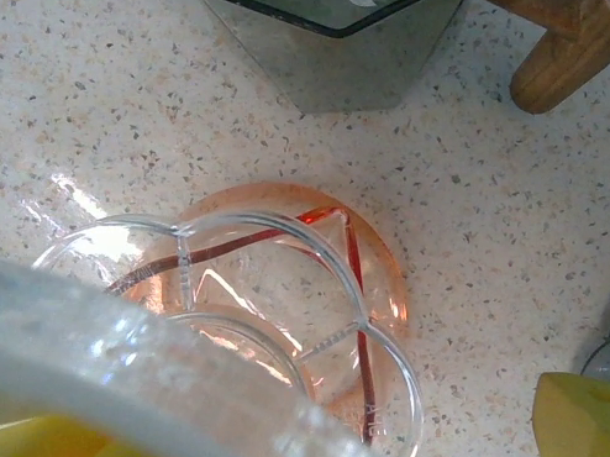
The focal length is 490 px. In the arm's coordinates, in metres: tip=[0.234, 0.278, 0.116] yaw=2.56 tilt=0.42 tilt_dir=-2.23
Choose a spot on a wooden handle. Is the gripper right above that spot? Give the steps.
Wooden handle: at (585, 17)
Spot straight below the gripper: (362, 294)
Gap right in the picture: about 0.051 m
Gap up in the picture: about 0.080 m
Picture right, in the arm's axes = (cos(yaw), sin(yaw)) = (cos(2.56), sin(2.56)) = (-0.836, 0.549)
Picture up, in the arm's axes = (-sin(yaw), cos(yaw)) = (-0.549, -0.836)
Move = gap right * picture right + gap up * picture up = 0.051 * (-0.836, 0.549) + 0.080 * (-0.549, -0.836) = (-0.087, -0.039) m
Target = tip + move = (0.234, 0.278) + (-0.087, -0.039) = (0.147, 0.239) m
Distance to move = sqrt((-0.087)^2 + (-0.039)^2) = 0.095 m
Lined up (within 0.02 m)? 0.095 >= 0.02, so no
